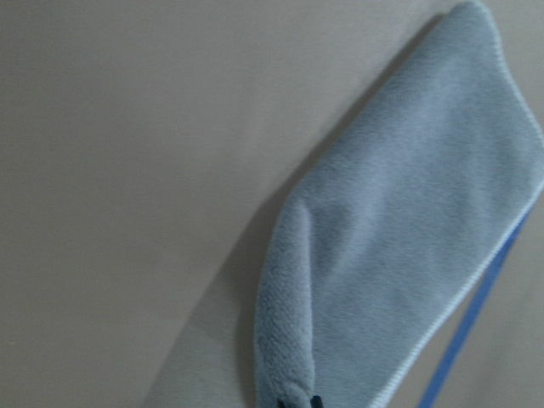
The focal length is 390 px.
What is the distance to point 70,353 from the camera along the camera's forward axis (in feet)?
0.56

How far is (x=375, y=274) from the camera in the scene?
20.7cm

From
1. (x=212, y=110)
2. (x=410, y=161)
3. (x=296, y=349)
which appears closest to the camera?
(x=296, y=349)

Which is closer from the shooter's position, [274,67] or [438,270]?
[274,67]

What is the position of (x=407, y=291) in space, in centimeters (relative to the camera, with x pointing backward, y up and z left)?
(-21.5, -4.6, -7.4)

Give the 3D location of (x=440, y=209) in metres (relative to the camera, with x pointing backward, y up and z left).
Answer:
(-0.218, -0.002, -0.093)

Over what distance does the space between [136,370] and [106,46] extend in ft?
0.47

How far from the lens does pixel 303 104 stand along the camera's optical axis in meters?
0.20

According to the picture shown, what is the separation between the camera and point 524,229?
243 mm

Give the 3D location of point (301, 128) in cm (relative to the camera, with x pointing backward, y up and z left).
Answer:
(-19.5, 3.8, -1.5)

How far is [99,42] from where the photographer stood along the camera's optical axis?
6.55 inches

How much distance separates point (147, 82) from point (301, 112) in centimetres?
7.3

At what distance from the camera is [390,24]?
0.673 feet

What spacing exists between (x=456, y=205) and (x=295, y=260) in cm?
10.6

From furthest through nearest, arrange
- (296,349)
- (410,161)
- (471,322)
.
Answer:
(471,322) > (410,161) > (296,349)

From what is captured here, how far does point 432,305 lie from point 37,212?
203 millimetres

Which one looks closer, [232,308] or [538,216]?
[232,308]

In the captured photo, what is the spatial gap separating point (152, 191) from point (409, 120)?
132mm

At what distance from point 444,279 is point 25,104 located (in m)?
0.22

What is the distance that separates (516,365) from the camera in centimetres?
25.2

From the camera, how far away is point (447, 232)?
0.725 feet

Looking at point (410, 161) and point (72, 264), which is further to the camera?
point (410, 161)

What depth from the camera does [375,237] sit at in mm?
205
